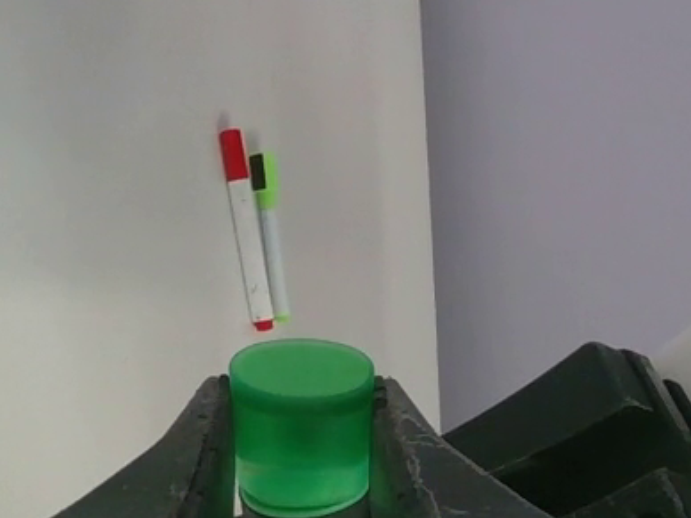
depth of the spot at (225,102)
Measure in mm. No need to be exact. Just the number.
470
Depth check: which is nearer the camera, the spot at (18,70) or the spot at (271,225)?
spot at (18,70)
What depth does the camera see the spot at (471,437) at, in mm? No need to be exact. Just the number.
192
Camera-to-spot at (166,454) range, in mm? No need to be exact. Just the number.
103
distance from camera to the spot at (540,296), in mm? No need to be exact. Just the number.
670
The spot at (588,358) and the spot at (471,437): distance, in mm? No need to be exact. Just the number.
35
